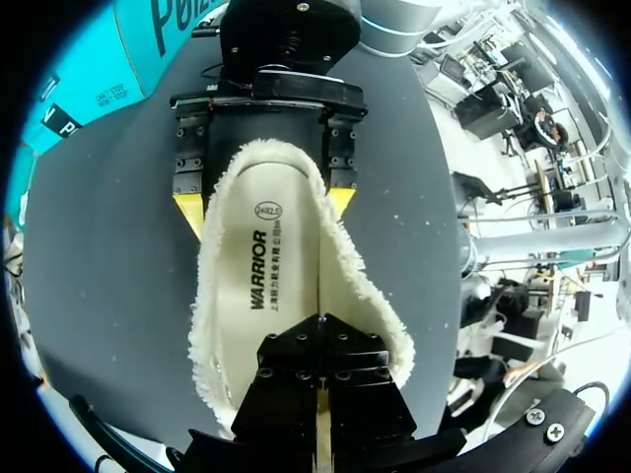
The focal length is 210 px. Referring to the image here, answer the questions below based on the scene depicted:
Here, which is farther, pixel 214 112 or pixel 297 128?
pixel 297 128

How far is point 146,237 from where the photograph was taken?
122 millimetres

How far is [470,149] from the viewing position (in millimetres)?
1538

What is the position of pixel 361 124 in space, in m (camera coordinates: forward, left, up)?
(0.196, -0.043, 0.126)

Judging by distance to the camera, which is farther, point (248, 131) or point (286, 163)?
point (248, 131)

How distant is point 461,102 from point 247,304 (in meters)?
2.246

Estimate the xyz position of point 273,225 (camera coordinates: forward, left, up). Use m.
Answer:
(0.129, 0.030, 0.011)

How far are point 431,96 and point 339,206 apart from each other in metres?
1.939

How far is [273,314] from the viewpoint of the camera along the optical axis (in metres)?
0.129

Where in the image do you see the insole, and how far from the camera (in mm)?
(261, 286), 127 mm

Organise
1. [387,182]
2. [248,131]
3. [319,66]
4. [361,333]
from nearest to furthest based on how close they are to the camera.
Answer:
[361,333] < [319,66] < [248,131] < [387,182]

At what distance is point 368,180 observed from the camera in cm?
19.0

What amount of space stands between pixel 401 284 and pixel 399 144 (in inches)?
6.16

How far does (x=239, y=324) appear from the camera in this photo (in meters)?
0.122

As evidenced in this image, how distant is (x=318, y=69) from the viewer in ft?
0.356

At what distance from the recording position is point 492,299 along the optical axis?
69.9 centimetres

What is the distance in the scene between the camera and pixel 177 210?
133 mm

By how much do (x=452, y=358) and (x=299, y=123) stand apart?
1.132 feet
